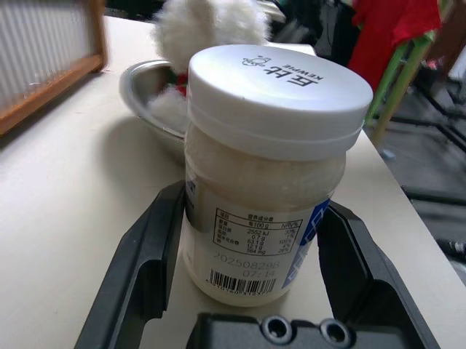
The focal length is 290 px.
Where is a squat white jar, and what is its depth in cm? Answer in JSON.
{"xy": [265, 182], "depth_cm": 7.5}
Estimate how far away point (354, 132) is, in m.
0.073
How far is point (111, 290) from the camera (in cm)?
6.2
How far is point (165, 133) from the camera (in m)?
0.174
